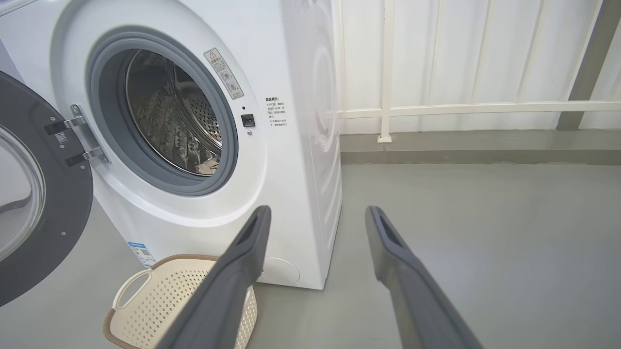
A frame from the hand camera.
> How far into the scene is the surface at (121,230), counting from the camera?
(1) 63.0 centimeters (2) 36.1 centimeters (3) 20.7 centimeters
1
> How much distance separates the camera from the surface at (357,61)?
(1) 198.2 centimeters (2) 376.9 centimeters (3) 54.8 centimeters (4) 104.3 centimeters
4
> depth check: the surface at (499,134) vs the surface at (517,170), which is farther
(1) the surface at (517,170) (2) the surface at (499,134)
2
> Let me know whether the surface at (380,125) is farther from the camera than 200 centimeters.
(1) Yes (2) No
2
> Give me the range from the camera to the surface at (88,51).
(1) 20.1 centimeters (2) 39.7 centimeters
2
